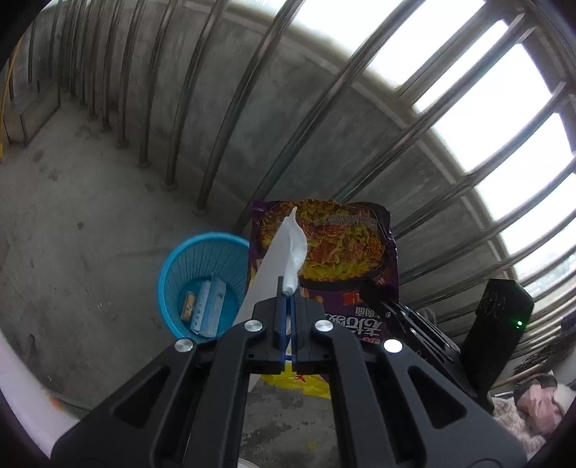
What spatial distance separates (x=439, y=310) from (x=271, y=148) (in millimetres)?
821

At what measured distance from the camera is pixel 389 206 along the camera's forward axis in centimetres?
56.3

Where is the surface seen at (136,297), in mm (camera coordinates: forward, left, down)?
(486, 421, 185)

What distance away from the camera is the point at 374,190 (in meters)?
0.552

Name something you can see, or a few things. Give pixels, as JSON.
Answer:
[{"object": "bin", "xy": [202, 284]}, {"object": "noodle packet", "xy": [335, 241]}, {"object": "floor", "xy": [90, 216]}]

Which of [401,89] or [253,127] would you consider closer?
[401,89]

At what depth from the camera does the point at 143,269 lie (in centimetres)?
53.4

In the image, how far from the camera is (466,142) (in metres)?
0.370

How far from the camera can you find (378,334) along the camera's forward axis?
0.558 ft

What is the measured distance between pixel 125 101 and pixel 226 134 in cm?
51.3

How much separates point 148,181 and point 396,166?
793 mm

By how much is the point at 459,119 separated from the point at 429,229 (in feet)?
1.048

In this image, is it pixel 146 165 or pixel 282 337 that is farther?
pixel 146 165

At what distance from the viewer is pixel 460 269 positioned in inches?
21.51

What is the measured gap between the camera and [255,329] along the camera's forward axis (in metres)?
0.077

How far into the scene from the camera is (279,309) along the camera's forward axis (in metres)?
0.094

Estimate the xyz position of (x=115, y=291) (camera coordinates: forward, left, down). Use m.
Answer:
(0.455, 0.479, 0.168)

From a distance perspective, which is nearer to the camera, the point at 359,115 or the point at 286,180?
the point at 359,115
